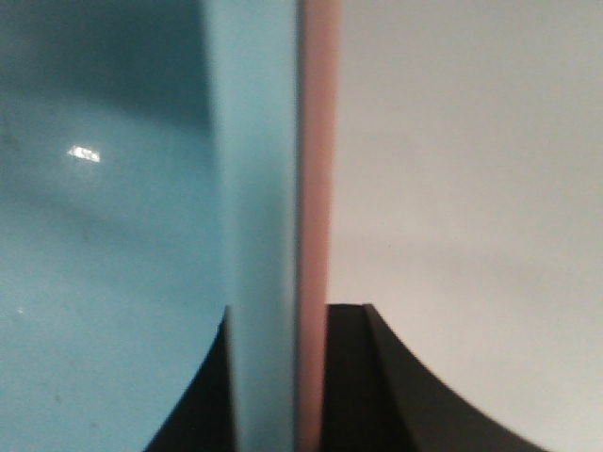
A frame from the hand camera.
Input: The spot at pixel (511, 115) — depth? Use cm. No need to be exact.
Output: approx. 27 centimeters
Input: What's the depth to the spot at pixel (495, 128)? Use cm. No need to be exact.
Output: approx. 27 centimeters
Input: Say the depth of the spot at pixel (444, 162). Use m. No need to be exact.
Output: approx. 0.27 meters
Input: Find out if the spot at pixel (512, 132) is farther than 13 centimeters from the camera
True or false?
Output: true
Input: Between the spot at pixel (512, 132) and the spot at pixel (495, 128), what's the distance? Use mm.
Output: approx. 9 millimeters
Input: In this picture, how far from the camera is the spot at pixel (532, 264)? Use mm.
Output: approx. 271 millimeters
